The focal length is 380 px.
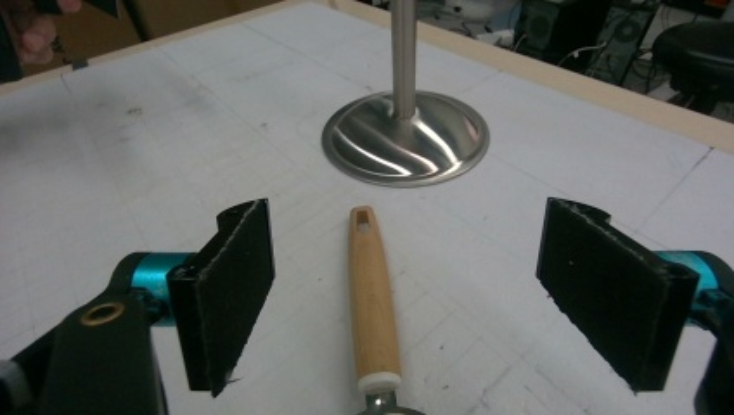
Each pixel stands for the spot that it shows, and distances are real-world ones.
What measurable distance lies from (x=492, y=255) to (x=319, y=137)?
18.7cm

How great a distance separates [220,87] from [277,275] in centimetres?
28.8

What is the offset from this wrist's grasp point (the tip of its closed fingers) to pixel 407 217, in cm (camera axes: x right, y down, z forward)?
(2.0, 0.0, 15.2)

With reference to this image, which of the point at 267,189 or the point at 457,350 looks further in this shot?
the point at 267,189

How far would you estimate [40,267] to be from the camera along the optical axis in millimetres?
254

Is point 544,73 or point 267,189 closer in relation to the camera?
point 267,189

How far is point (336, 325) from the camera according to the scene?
0.685 feet

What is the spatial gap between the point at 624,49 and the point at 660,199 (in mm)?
1522

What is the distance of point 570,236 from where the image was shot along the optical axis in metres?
0.09

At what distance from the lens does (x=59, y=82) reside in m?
0.47

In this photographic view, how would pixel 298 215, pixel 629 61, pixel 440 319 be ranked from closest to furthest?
1. pixel 440 319
2. pixel 298 215
3. pixel 629 61

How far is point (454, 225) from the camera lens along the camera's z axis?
25.5 centimetres

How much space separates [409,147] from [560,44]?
150.9 cm

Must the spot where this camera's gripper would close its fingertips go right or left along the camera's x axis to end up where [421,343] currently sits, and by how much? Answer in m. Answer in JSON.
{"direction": "right", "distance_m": 0.020}

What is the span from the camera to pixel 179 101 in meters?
0.41

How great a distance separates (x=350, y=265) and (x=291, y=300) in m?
0.04

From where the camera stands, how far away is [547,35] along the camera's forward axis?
1.44 metres

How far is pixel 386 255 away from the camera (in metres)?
0.24

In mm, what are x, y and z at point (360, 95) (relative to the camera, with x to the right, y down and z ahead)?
(-6, -116, 393)

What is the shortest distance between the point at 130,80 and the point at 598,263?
54.1cm

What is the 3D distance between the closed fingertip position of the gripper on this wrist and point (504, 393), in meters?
0.12

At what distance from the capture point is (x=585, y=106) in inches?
13.72

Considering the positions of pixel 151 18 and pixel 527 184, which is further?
pixel 151 18

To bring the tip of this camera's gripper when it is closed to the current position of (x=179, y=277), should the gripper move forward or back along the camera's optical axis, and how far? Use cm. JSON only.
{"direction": "back", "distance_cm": 4.7}

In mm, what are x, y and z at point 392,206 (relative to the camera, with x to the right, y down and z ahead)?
(18, 0, 273)

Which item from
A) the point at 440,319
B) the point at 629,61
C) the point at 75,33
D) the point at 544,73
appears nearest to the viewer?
the point at 440,319

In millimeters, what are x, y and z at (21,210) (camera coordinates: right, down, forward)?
(-276, 2, 299)
